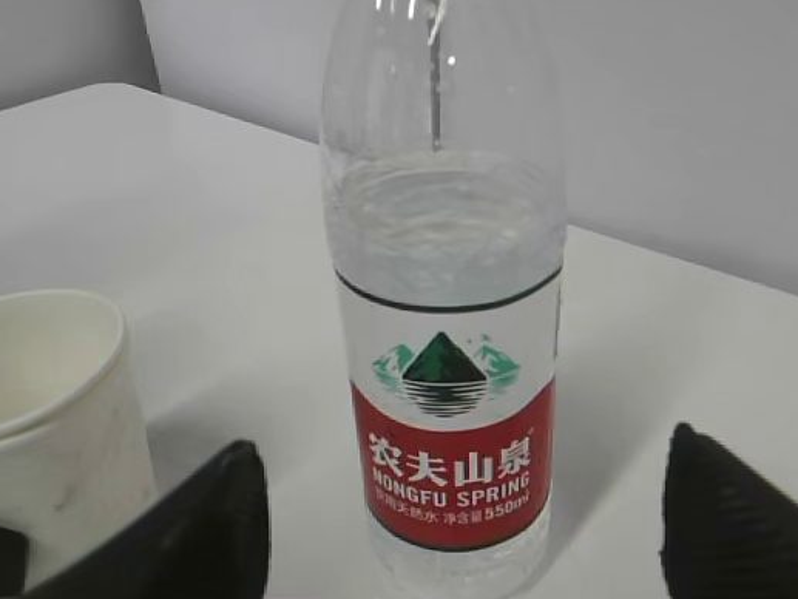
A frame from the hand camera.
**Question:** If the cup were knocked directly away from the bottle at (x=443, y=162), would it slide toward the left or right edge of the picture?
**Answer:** Left.

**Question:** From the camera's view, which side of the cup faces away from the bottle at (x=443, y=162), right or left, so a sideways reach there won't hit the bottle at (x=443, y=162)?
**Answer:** Left.

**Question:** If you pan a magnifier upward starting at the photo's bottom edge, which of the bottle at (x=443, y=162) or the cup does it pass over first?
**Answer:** The cup.

